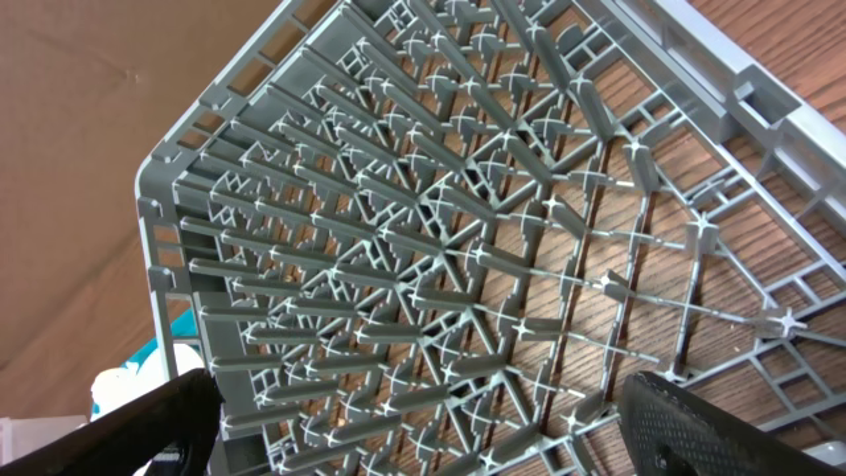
Q: The distance from the gripper fingertips to the grey rack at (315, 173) is what? Use centimeters. Roughly is fine. Reply in plain English.
A: 35 cm away.
